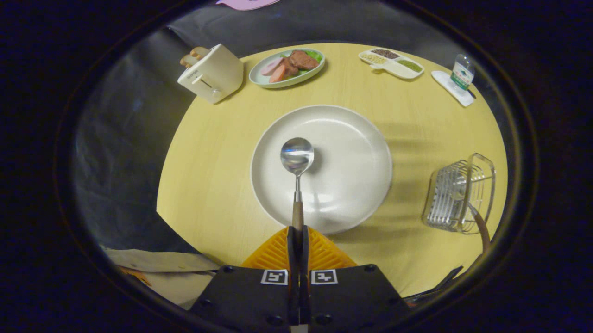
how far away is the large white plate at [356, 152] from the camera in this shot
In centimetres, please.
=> That's 21.0 cm.
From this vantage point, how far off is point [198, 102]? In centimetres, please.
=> Close to 42.9 cm.
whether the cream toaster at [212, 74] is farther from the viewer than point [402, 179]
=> yes
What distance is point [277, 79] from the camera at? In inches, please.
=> Estimated at 10.9 in.
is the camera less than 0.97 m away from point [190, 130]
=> yes
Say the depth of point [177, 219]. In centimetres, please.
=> Looks like 33.7 cm.
